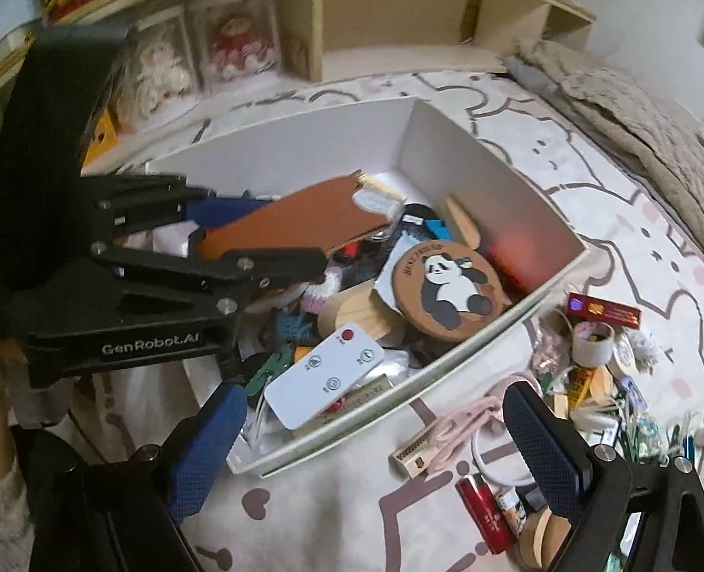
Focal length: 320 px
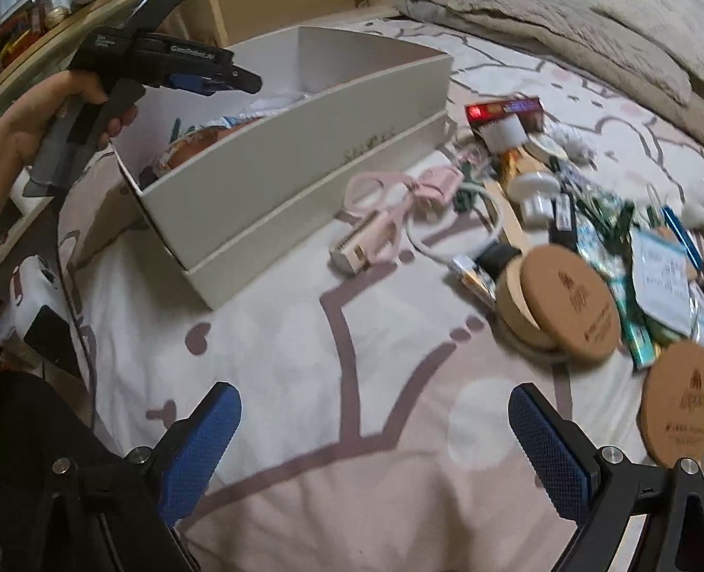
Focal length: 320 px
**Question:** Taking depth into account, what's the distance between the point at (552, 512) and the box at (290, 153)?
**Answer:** 11 inches

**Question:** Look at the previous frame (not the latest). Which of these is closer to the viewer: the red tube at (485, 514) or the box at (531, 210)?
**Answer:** the red tube

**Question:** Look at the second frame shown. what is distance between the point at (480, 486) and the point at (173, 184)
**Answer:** 10 inches

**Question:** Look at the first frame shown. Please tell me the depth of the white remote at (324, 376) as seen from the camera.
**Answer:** 8 inches

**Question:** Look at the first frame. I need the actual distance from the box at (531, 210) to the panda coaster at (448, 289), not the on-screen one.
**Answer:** 5 inches

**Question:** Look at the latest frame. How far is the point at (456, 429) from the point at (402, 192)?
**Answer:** 8 inches

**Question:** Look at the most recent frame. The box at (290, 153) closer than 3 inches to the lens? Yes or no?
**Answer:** no

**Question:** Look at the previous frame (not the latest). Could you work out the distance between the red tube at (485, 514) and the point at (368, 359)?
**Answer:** 7 inches

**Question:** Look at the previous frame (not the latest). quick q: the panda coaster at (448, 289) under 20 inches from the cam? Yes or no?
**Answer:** yes

